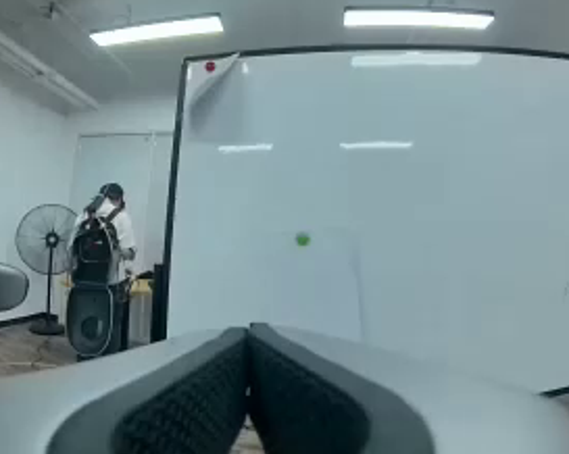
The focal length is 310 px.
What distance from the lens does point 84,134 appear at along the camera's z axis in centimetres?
320.9

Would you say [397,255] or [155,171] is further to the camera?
[155,171]

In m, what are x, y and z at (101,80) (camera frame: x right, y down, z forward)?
(-2.253, -1.756, 3.189)

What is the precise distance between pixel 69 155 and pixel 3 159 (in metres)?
0.95

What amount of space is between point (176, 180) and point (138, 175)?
108.61 inches

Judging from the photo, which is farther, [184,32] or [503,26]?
[503,26]

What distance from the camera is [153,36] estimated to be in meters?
2.09

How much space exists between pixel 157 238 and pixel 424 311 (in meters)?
2.87

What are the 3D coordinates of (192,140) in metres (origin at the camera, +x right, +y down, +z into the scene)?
(-0.222, -0.207, 0.721)

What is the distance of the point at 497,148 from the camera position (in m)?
0.66

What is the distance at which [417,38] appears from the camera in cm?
306.1

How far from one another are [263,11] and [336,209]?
3.07 meters

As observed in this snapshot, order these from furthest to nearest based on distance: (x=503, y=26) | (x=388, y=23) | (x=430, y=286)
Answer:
(x=503, y=26) > (x=388, y=23) > (x=430, y=286)

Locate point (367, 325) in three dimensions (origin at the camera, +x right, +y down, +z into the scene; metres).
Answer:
(0.176, 0.211, 0.667)

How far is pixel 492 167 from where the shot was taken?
65.6 cm

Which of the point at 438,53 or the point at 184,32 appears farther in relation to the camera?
the point at 184,32

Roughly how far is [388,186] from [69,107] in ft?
13.14

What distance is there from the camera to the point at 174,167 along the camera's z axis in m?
0.72

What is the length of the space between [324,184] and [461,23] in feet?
7.30

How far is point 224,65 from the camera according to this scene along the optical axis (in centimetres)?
72.2

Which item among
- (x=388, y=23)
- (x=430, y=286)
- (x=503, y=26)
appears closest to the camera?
(x=430, y=286)

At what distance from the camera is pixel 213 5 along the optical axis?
2.68m

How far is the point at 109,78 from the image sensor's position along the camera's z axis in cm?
320.8
